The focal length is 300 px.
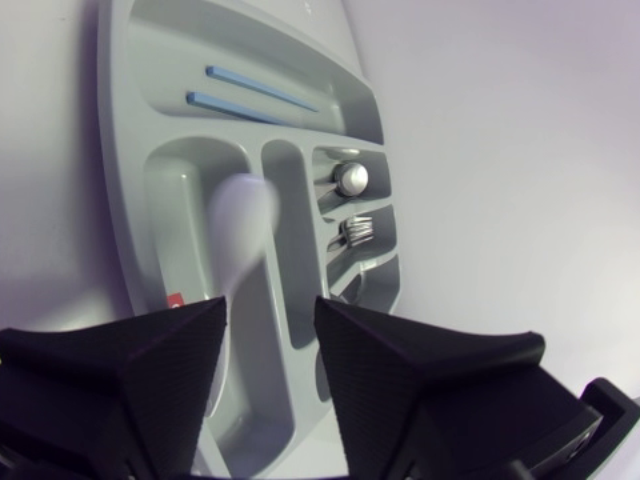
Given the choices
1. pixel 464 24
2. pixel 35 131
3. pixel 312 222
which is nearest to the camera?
pixel 35 131

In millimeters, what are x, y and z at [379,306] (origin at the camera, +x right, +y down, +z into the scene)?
(75, 82, 367)

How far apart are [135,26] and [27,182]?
0.320ft

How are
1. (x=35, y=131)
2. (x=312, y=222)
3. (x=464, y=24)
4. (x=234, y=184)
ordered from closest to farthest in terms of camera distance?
1. (x=35, y=131)
2. (x=234, y=184)
3. (x=312, y=222)
4. (x=464, y=24)

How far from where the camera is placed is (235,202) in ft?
0.471

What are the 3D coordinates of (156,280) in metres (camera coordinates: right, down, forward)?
(-0.058, 0.015, 0.097)

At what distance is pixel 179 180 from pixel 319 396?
173 millimetres

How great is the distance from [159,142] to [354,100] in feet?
1.071

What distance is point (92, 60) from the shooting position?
9.2cm

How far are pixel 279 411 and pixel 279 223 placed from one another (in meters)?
0.124

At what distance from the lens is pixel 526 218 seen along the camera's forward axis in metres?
0.543

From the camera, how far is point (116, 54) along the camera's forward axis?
0.252 ft

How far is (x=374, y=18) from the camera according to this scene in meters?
0.545

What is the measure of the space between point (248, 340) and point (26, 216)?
132 mm

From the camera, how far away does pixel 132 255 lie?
0.090 metres

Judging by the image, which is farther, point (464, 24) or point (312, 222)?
point (464, 24)

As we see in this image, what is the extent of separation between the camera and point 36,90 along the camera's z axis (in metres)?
0.069

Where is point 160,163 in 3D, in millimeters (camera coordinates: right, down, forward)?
(-76, -37, 128)

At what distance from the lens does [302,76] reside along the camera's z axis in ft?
0.868

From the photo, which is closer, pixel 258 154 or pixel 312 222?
pixel 258 154

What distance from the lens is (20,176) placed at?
0.069 meters

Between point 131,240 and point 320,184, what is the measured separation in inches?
9.14
